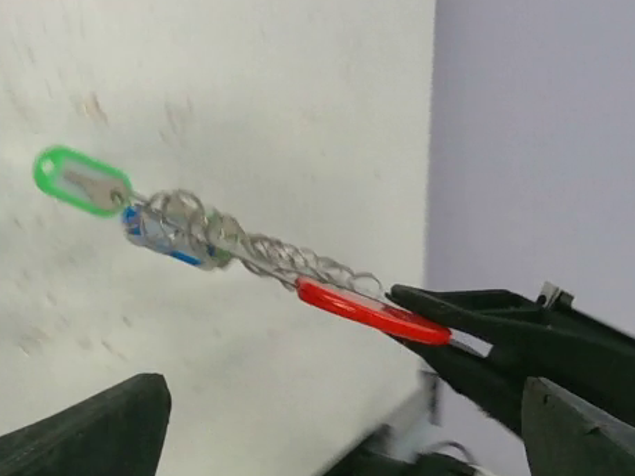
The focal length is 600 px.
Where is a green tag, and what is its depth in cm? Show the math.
Position in the image: (75, 179)
Edge pixels: (72, 205), (92, 159)
Size in the image = sqrt((92 - 72)**2 + (205 - 159)**2) = 50 px
Actual size ~ 2.9 cm
Depth = focal length * actual size / size in the image = 600 * 2.9 / 50 = 34.8 cm
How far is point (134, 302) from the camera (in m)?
0.385
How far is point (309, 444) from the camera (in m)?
0.629
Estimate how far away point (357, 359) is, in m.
0.715
